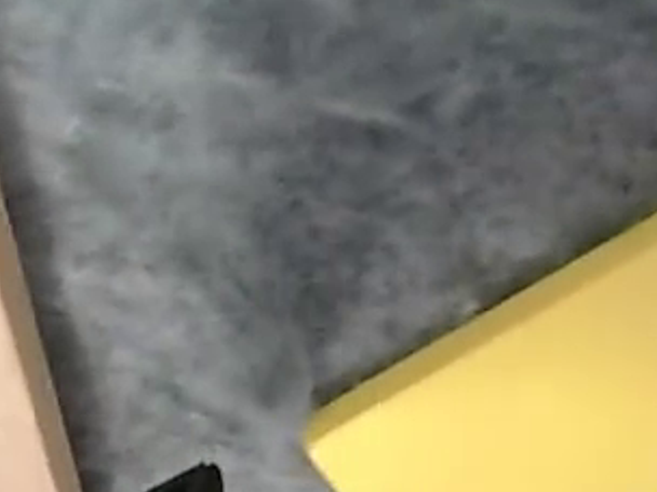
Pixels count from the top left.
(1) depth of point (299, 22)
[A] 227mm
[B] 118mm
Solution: B
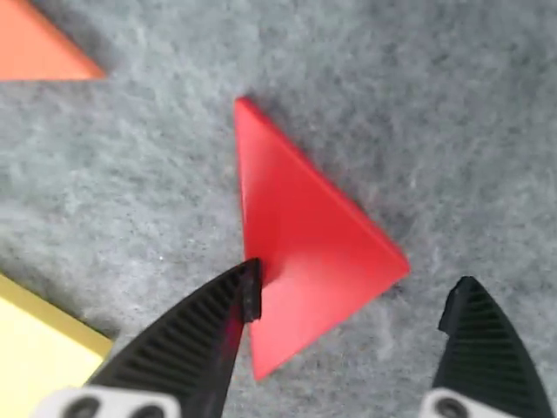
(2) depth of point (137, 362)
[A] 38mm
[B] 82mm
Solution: B
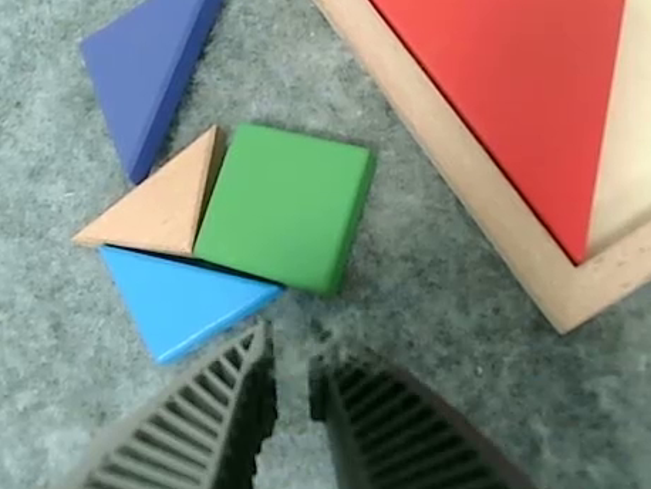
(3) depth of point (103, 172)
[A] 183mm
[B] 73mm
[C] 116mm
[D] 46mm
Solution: A
